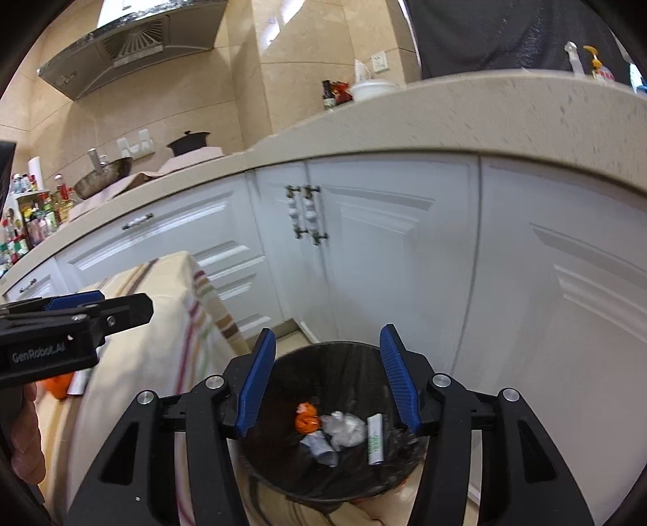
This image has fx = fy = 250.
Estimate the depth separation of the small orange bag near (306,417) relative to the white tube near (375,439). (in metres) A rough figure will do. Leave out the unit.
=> 0.11
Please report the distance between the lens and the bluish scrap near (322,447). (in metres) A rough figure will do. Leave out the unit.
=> 0.29
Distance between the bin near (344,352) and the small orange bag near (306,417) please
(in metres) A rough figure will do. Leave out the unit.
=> 0.14
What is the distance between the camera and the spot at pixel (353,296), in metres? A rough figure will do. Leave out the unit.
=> 0.48
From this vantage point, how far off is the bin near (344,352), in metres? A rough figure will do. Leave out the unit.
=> 0.40
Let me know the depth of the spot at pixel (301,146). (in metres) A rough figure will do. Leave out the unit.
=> 0.37
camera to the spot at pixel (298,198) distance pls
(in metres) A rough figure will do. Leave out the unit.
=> 0.50
